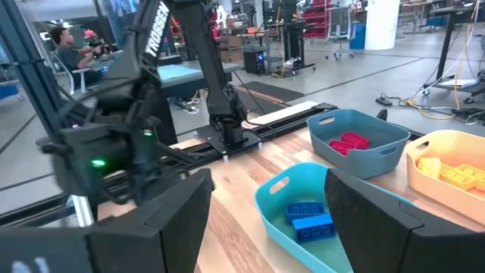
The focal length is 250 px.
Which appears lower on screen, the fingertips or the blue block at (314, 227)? the blue block at (314, 227)
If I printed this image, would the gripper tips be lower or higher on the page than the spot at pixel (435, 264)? higher
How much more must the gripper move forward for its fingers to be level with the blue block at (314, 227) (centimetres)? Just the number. 20.3
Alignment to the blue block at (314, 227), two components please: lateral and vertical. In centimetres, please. right: 9.2, down: 20.1
